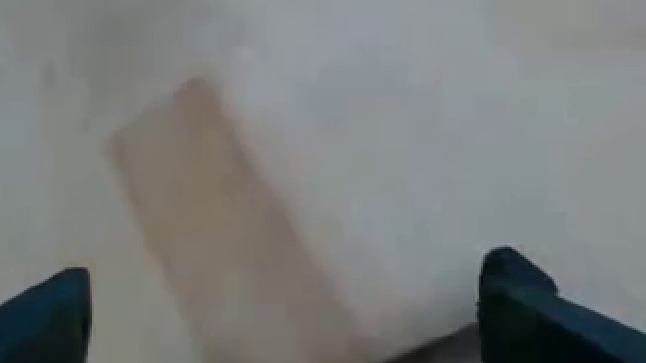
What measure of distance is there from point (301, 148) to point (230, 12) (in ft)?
0.139

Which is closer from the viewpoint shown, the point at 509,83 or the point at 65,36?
the point at 509,83

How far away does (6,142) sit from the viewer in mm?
155

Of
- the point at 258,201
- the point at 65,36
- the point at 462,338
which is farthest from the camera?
the point at 65,36

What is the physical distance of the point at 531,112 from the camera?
0.118 metres

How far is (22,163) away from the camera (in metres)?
0.151

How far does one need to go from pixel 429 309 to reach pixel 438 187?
2.2 centimetres

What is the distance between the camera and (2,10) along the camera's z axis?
17.7 cm

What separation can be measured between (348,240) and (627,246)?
44 millimetres

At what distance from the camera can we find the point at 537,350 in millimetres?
89

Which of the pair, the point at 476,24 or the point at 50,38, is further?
the point at 50,38

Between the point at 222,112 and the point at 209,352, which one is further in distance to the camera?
the point at 222,112

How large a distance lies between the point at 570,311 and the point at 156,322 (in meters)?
0.074

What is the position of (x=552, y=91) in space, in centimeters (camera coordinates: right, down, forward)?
(3.9, -1.6, 11.9)

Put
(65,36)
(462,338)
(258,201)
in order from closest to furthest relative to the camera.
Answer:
(462,338)
(258,201)
(65,36)

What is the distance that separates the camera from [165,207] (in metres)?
0.133

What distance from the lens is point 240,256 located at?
123mm

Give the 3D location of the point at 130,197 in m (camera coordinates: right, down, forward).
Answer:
(-0.043, 0.003, 0.137)

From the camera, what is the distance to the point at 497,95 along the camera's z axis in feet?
0.399

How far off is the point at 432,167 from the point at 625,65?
0.036 metres

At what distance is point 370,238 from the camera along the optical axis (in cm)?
11.8

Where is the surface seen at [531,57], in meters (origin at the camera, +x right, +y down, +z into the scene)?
(0.037, -0.022, 0.123)

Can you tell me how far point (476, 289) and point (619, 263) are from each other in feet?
0.069
